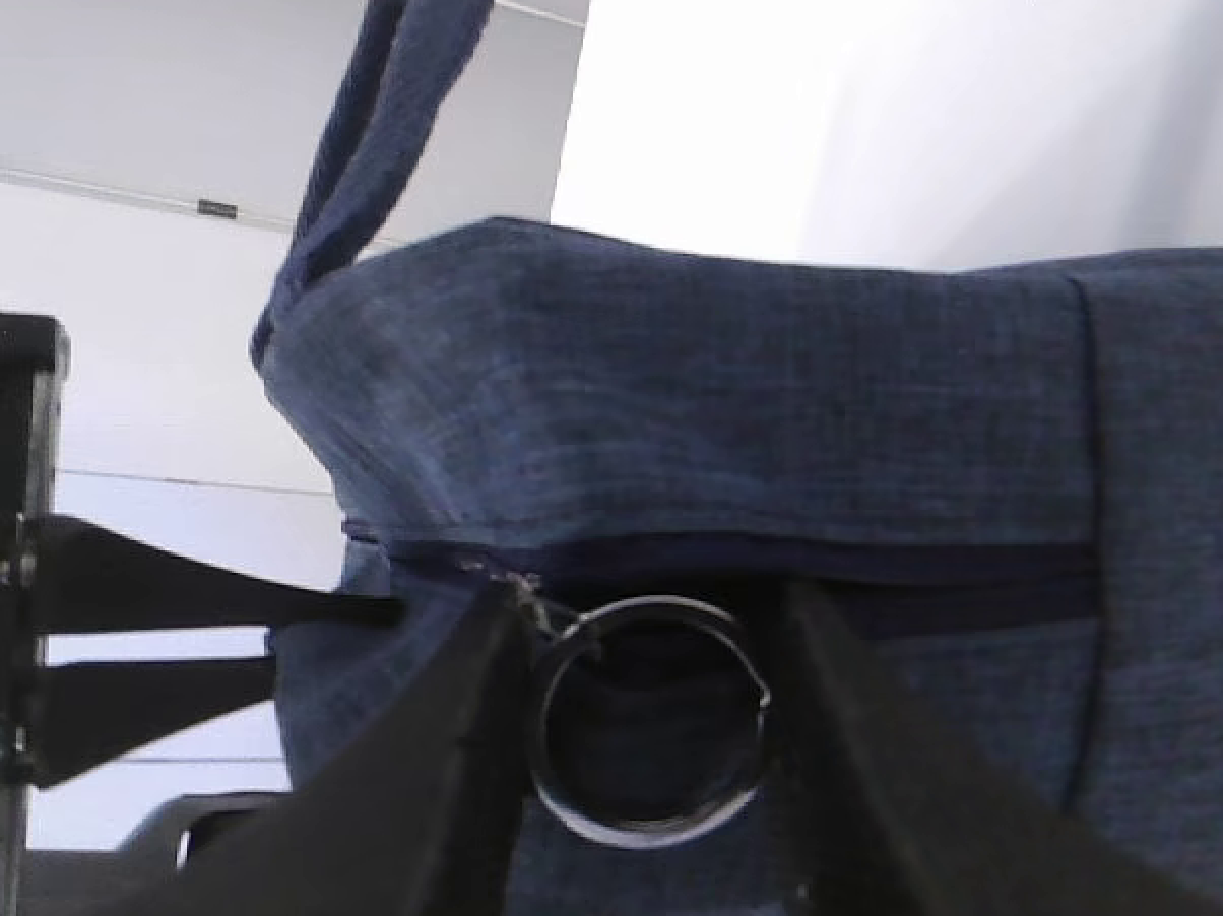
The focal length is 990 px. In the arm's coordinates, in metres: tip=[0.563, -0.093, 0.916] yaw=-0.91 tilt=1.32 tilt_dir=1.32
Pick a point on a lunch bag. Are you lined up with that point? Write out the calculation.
Lunch bag: pixel (813, 397)
Where the gripper would land if lowered straight down: (684, 653)
Gap right in the image ≈ 0.014 m
Gap up in the image ≈ 0.032 m
Image right, in the arm's axes = (cos(yaw), sin(yaw)) = (cos(-0.91), sin(-0.91)) = (0.614, -0.790)
Image up, in the arm's axes = (-sin(yaw), cos(yaw)) = (0.790, 0.614)
Move = gap right * image right + gap up * image up = 0.014 * (0.614, -0.790) + 0.032 * (0.790, 0.614) = (0.034, 0.009) m
Target = tip + move = (0.563, -0.093) + (0.034, 0.009) = (0.597, -0.084) m
Distance to move = sqrt(0.034^2 + 0.009^2) = 0.035 m
Lined up (within 0.02 m)? 0.035 >= 0.02, so no
